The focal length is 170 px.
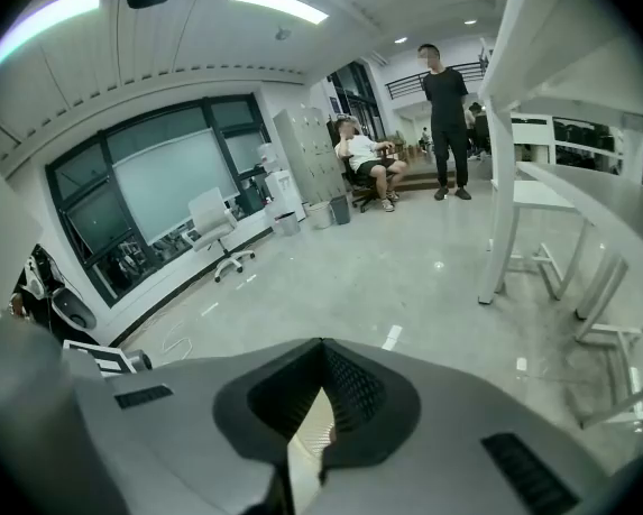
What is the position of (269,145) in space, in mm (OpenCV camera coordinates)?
(-766, -1654, 2177)

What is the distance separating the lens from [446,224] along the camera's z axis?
1.194 meters

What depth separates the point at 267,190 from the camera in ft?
9.831

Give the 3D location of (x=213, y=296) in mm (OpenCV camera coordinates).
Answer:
(-1029, 374, 1444)

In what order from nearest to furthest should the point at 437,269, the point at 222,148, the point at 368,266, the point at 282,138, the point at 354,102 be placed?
the point at 437,269 → the point at 368,266 → the point at 222,148 → the point at 282,138 → the point at 354,102

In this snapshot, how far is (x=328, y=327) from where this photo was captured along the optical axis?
30.44 inches

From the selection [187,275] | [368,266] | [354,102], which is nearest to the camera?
[368,266]

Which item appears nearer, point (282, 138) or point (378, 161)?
point (378, 161)

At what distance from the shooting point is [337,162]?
10.259 ft

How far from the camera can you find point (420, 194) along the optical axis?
2.082 metres

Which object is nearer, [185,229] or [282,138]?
[185,229]

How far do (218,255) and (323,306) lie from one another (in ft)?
6.429

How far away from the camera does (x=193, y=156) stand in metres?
2.004

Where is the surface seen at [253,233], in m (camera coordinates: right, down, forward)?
(-1.086, -0.374, 2.570)

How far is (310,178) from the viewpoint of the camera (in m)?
2.745

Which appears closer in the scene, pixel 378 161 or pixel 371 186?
pixel 378 161

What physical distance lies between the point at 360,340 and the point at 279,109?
3.755 metres

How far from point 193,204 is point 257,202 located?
1288 mm

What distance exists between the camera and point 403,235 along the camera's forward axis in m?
1.285

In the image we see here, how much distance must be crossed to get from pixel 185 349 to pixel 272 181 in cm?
230.7

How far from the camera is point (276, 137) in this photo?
263.4cm

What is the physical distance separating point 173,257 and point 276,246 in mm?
1581

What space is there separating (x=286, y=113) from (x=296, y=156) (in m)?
0.735
